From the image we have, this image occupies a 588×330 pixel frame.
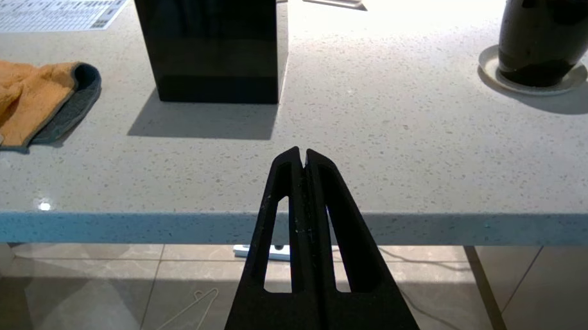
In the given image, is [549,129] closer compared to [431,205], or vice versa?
[431,205]

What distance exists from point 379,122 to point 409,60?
147 mm

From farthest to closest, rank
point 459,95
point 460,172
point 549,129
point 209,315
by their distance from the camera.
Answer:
point 209,315
point 459,95
point 549,129
point 460,172

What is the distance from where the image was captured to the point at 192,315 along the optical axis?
1.252 meters

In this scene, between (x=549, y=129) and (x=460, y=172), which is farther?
(x=549, y=129)

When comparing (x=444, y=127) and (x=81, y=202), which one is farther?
(x=444, y=127)

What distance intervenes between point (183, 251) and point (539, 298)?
1.072 meters

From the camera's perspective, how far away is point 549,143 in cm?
40.8

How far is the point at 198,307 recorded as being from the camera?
127.1cm

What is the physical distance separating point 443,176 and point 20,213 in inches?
14.52

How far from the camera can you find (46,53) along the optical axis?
572 mm

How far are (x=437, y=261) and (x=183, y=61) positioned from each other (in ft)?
4.010

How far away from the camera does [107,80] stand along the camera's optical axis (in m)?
0.509

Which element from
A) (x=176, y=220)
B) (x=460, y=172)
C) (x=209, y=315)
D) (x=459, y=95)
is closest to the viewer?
(x=176, y=220)

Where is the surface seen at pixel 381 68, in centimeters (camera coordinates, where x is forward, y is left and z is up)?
(52.6, -10.6, 11.9)

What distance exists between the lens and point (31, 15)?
68.6 centimetres

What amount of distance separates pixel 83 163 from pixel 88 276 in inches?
45.85

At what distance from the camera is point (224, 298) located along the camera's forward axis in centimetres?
129.2

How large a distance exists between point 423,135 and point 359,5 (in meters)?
0.354

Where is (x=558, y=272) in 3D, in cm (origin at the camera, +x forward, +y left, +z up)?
(97.8, -60.5, -24.7)

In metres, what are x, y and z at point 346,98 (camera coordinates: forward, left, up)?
(0.474, -0.057, 0.074)

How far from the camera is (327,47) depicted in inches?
22.67

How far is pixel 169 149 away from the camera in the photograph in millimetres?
402
